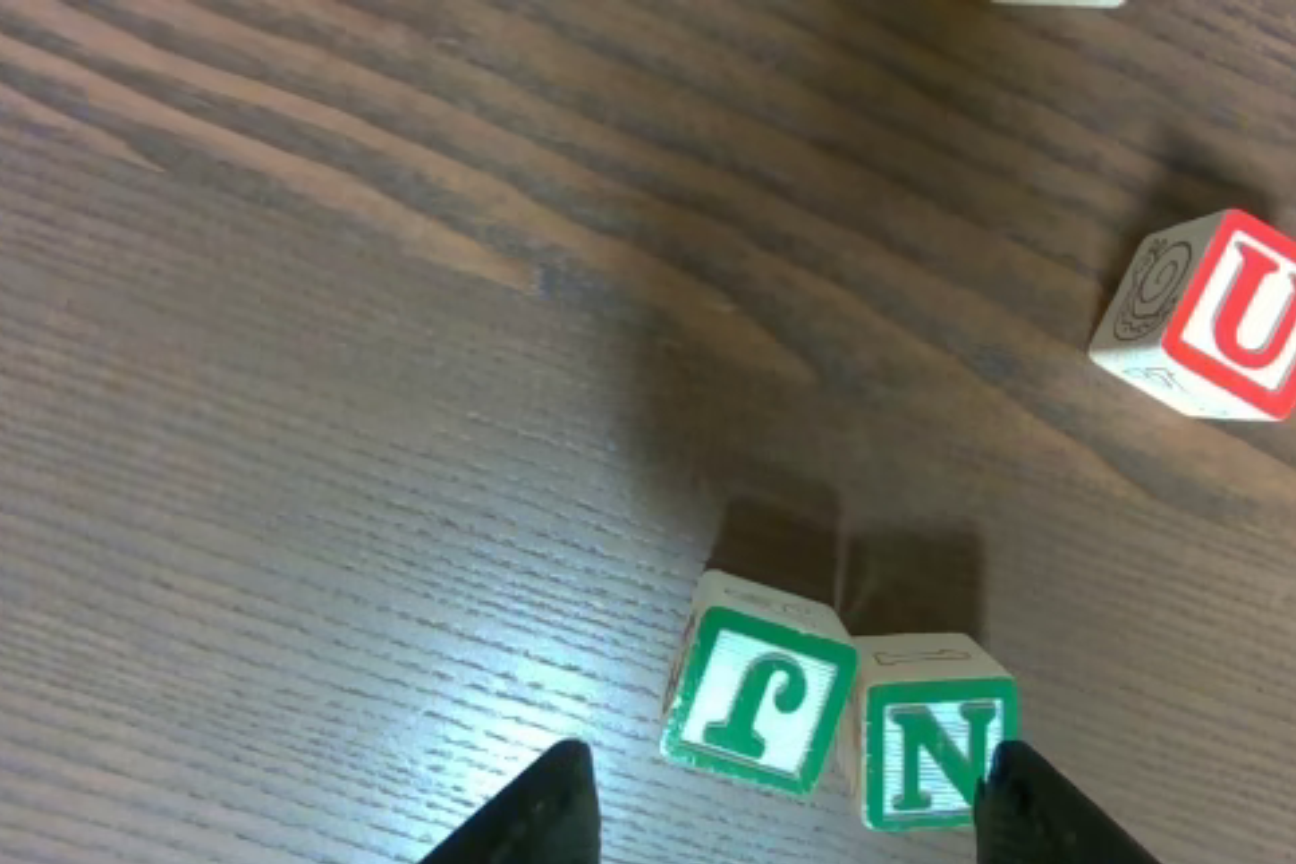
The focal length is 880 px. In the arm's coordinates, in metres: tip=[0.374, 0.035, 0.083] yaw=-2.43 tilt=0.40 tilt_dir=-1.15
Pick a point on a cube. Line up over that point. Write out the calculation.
Cube: at (760, 680)
Going straight down, the gripper lands at: (733, 647)
Offset right in the image ≈ 0.005 m
Offset up in the image ≈ -0.007 m
Image right, in the arm's axes = (cos(yaw), sin(yaw)) = (cos(-2.43), sin(-2.43)) = (-0.757, -0.653)
Image up, in the arm's axes = (-sin(yaw), cos(yaw)) = (0.653, -0.757)
Move = offset right * image right + offset up * image up = 0.005 * (-0.757, -0.653) + (-0.007) * (0.653, -0.757) = (-0.008, 0.002) m
New position = tip + move = (0.374, 0.035) + (-0.008, 0.002) = (0.366, 0.037) m
Length of the move = sqrt((-0.008)^2 + 0.002^2) = 0.008 m
Lined up already (within 0.02 m)? 0.008 < 0.02, so yes
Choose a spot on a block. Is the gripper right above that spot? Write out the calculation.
Block: at (1232, 304)
Going straight down, the gripper lands at: (733, 647)
Offset right in the image ≈ 0.092 m
Offset up in the image ≈ 0.062 m
Image right, in the arm's axes = (cos(yaw), sin(yaw)) = (cos(-2.43), sin(-2.43)) = (-0.757, -0.653)
Image up, in the arm's axes = (-sin(yaw), cos(yaw)) = (0.653, -0.757)
Move = offset right * image right + offset up * image up = 0.092 * (-0.757, -0.653) + 0.062 * (0.653, -0.757) = (-0.029, -0.107) m
New position = tip + move = (0.374, 0.035) + (-0.029, -0.107) = (0.345, -0.072) m
Length of the move = sqrt((-0.029)^2 + (-0.107)^2) = 0.111 m
Lined up (within 0.02 m)? 0.111 >= 0.02, so no
